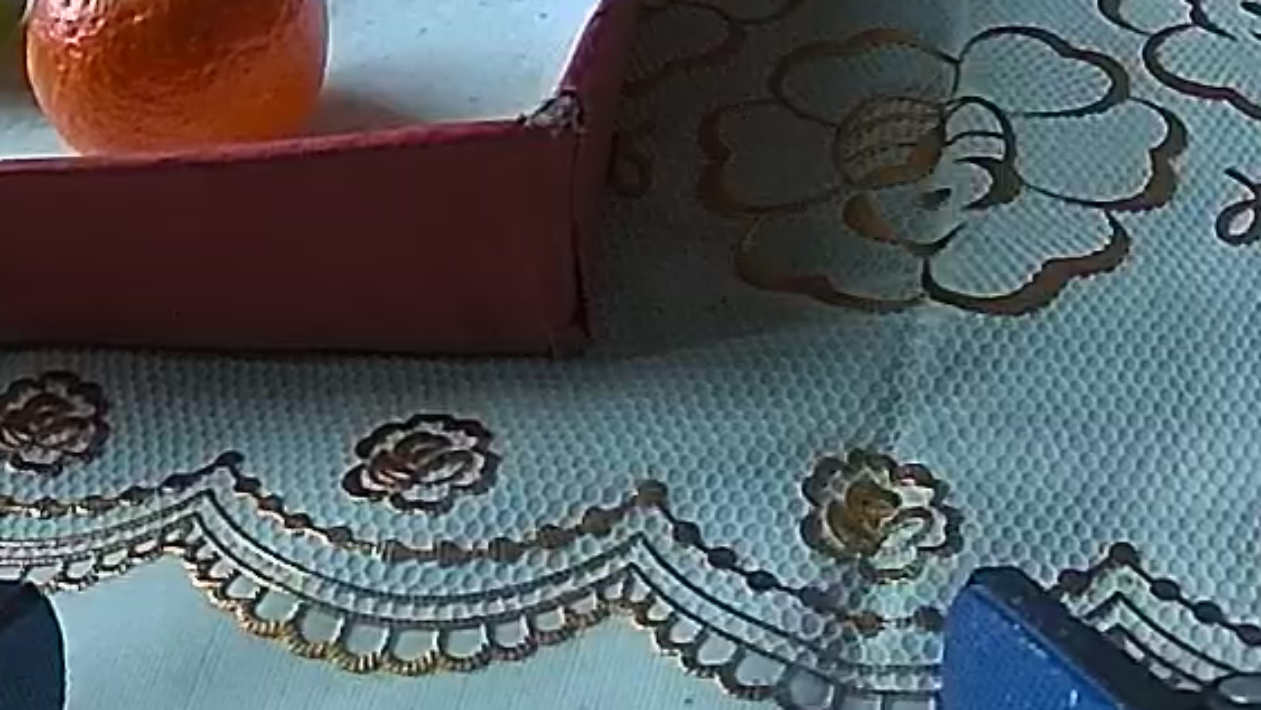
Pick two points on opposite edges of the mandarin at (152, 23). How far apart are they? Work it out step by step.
True span ≈ 4.3 cm
Opposite edges: (25, 37), (323, 6)
Apparent span = √((323 − 25)² + (37 − 6)²) = 300 px
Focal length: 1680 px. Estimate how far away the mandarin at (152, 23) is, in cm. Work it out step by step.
Depth = focal length × true span / apparent span = 1680 × 4.3 / 300 = 24.1 cm
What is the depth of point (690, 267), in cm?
21.8
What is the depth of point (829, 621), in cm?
16.9
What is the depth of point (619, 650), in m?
0.17
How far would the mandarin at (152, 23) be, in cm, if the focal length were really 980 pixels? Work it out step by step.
Depth = focal length × true span / apparent span = 980 × 4.3 / 300 = 14.0 cm
